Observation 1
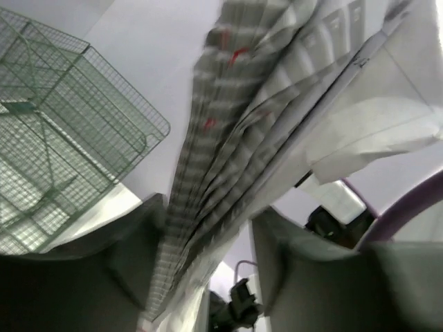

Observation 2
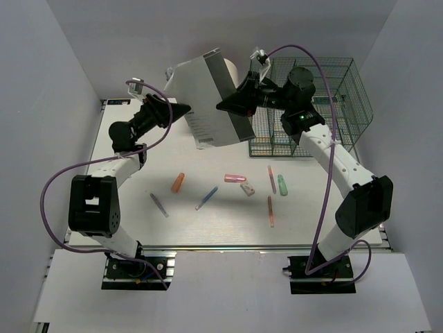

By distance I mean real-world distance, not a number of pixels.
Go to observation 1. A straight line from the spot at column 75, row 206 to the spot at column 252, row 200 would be 59.8cm long.
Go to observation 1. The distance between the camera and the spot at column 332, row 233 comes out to 55.1cm.
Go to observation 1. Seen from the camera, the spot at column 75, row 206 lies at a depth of 60.3cm.
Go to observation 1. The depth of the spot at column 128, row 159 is 85.0cm.
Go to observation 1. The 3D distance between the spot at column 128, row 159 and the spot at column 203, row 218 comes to 78.1cm.
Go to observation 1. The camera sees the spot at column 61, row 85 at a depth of 78.1cm.
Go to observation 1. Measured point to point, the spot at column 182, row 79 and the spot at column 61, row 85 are 34.9cm apart.
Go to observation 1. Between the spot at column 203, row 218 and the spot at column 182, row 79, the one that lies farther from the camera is the spot at column 182, row 79.
